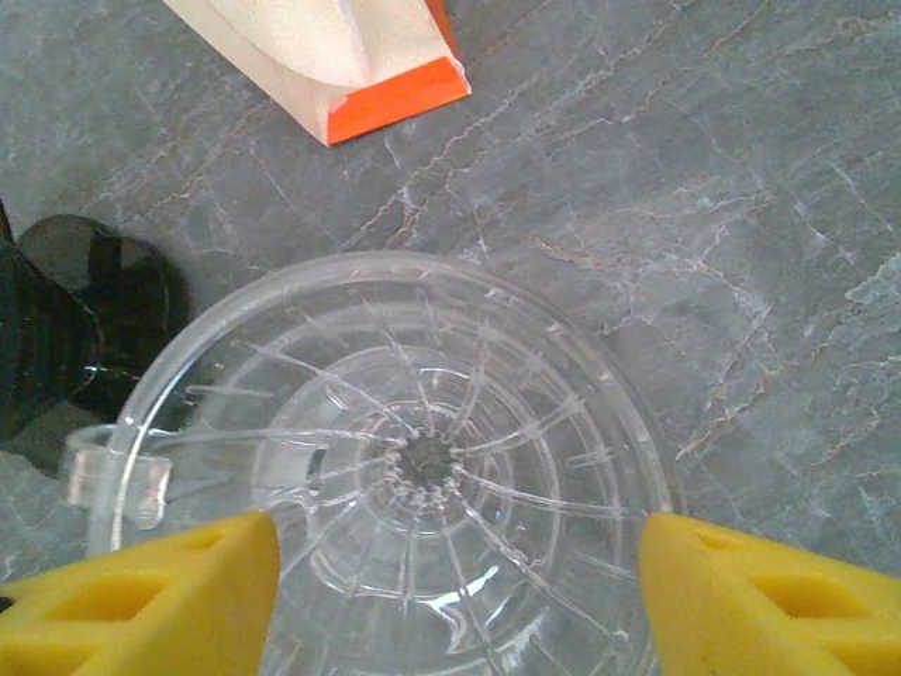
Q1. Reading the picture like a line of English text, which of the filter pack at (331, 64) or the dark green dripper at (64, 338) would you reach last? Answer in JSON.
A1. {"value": "the filter pack"}

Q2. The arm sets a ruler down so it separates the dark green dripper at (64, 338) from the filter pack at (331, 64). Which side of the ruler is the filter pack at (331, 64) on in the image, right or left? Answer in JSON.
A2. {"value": "right"}

